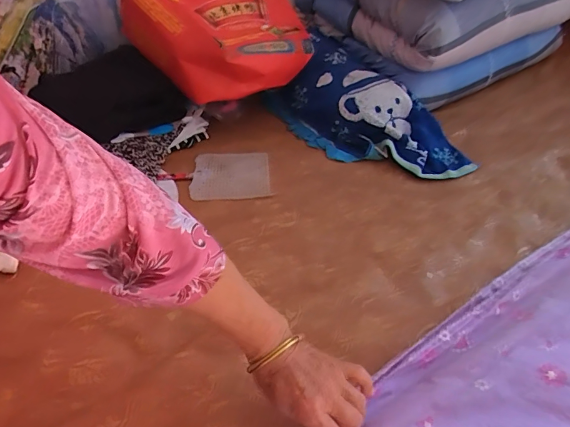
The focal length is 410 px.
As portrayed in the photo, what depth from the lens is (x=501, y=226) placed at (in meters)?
0.677

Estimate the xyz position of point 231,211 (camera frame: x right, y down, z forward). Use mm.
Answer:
(-92, -4, 704)

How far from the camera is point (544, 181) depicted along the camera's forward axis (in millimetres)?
762

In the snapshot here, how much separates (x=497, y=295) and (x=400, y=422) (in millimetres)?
224

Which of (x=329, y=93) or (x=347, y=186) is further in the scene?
(x=329, y=93)

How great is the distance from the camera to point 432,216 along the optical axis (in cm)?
69.1

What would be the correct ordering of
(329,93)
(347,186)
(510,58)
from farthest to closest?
(510,58), (329,93), (347,186)

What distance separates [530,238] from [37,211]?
2.228 feet

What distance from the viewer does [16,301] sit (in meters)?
0.544

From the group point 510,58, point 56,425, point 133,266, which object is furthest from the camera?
point 510,58

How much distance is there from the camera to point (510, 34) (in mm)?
900

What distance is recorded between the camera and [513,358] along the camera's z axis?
1.585 ft

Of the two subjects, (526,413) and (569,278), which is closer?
(526,413)

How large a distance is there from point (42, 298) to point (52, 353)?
0.293ft

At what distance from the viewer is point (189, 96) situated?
0.766 metres

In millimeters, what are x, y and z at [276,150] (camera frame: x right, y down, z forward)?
(-17, -127, 824)

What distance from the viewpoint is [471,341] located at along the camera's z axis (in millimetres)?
508

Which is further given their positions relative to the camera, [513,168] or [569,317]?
[513,168]

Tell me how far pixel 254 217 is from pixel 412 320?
29.0cm

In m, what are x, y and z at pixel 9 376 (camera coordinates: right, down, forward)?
(-0.316, 0.187, 0.471)

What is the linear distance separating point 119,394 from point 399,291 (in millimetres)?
380

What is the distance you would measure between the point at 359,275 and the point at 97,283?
37.7 cm

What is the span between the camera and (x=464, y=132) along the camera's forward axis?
860 millimetres
